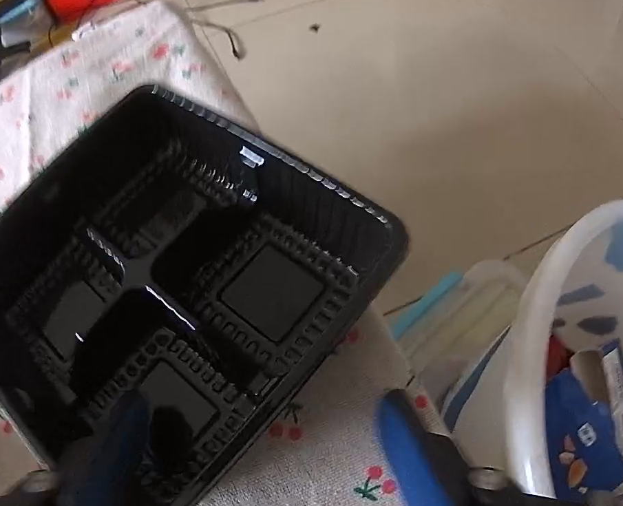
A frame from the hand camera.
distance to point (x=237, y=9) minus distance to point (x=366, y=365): 60.2 cm.
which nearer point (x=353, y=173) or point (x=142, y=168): Point (x=142, y=168).
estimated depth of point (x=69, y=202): 13.7 cm.
